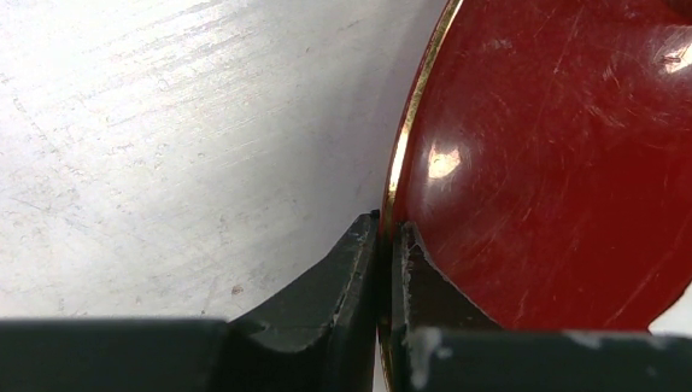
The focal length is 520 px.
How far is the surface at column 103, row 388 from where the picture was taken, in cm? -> around 3.3 cm
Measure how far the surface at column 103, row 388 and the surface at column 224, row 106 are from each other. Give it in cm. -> around 11.2 cm
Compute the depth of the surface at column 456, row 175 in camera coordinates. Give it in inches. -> around 6.1 in
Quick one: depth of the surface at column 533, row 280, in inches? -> around 6.6 in
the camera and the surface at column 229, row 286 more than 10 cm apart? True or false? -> true
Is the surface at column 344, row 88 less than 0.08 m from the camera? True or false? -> false
